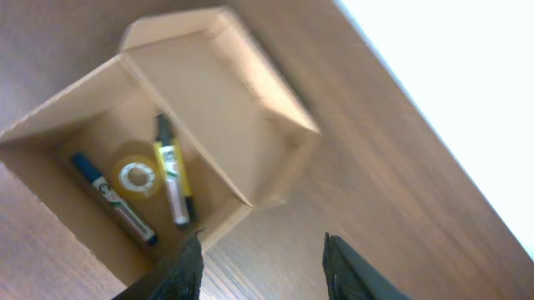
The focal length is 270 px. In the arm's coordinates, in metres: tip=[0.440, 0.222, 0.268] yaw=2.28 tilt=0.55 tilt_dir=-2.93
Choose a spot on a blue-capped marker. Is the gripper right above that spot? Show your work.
Blue-capped marker: pixel (145, 233)
Spot straight below the gripper: (207, 184)
Offset right in the image ≈ -0.074 m
Offset up in the image ≈ -0.057 m
Image right, in the arm's axes = (cos(yaw), sin(yaw)) = (cos(2.28), sin(2.28)) = (-0.651, 0.759)
Image up, in the arm's axes = (-sin(yaw), cos(yaw)) = (-0.759, -0.651)
Move = offset right × image right + offset up × image up = -0.074 × (-0.651, 0.759) + (-0.057) × (-0.759, -0.651) = (0.091, -0.019) m
Target = tip + move = (0.440, 0.222) + (0.091, -0.019) = (0.531, 0.203) m
Distance to move = √(0.091² + (-0.019)²) = 0.093 m
Lined up (within 0.02 m)? 0.093 ≥ 0.02, so no
